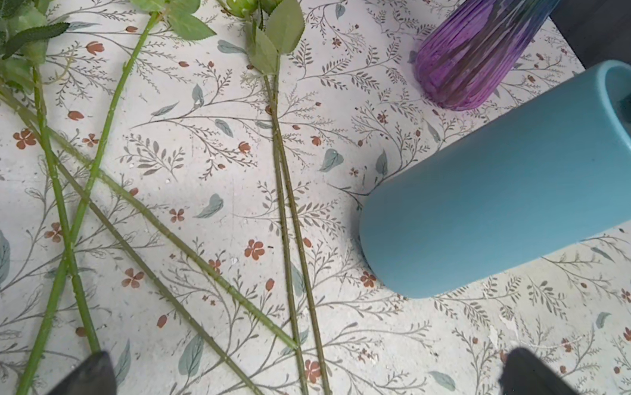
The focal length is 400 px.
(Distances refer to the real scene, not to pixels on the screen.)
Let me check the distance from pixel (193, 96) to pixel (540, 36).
About 637 millimetres.
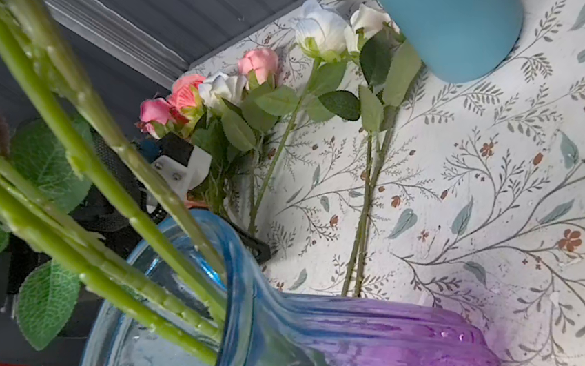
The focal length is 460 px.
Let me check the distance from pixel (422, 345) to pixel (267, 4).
About 673 millimetres.
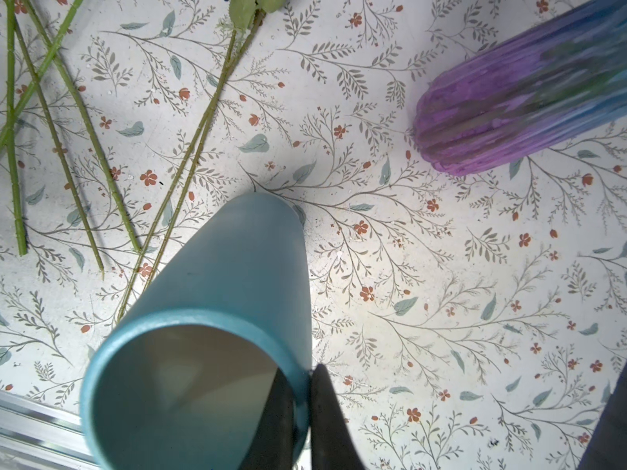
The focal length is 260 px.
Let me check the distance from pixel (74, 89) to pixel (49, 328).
About 245 millimetres.
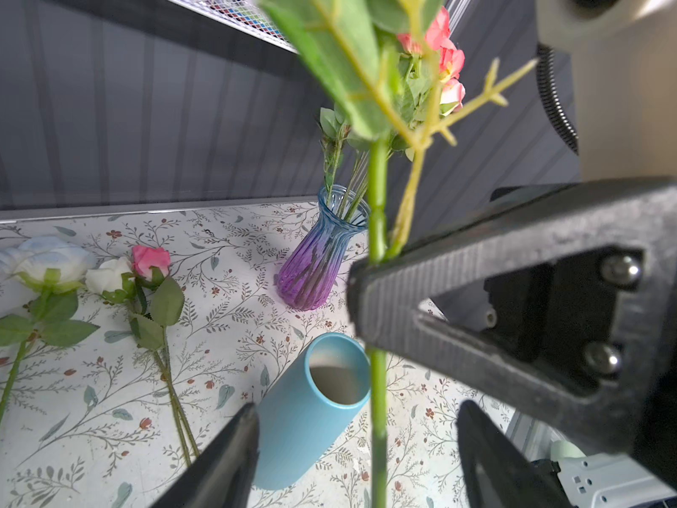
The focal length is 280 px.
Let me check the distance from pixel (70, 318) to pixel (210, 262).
About 200 millimetres.
